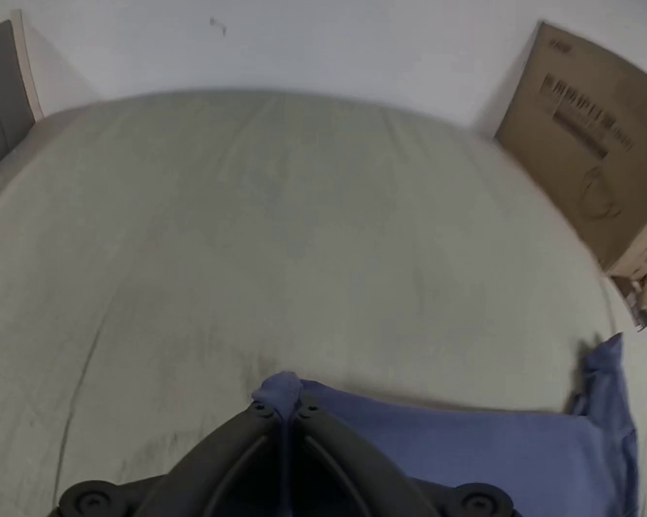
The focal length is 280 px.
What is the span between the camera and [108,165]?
0.319 m

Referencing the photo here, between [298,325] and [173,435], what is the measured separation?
130 mm

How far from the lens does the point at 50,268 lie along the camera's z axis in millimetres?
193

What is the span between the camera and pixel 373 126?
0.558 metres

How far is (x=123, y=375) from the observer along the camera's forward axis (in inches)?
6.26

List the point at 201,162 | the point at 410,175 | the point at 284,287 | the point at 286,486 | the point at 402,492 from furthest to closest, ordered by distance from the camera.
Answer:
1. the point at 410,175
2. the point at 201,162
3. the point at 284,287
4. the point at 286,486
5. the point at 402,492

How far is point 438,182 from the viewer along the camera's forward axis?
17.53 inches

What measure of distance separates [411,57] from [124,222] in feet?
2.615

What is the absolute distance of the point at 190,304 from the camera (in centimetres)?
21.2

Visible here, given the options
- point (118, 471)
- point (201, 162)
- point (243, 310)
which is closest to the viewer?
point (118, 471)

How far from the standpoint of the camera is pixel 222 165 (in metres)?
0.353

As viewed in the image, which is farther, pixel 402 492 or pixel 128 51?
pixel 128 51

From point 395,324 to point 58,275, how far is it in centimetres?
33.9

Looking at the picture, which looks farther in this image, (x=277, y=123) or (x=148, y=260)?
(x=277, y=123)

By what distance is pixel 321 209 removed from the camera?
326 mm

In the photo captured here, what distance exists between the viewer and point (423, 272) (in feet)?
0.964

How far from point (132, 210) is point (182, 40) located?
56.0cm

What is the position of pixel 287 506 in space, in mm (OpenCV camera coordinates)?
(-11, 101, 82)

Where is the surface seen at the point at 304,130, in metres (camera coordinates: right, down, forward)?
(-0.030, -0.234, 0.472)

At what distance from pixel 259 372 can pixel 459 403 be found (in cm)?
17.3

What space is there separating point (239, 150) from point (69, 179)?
273mm

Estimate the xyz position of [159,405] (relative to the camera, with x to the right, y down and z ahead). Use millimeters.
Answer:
(-114, 105, 154)

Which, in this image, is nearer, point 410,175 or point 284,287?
point 284,287
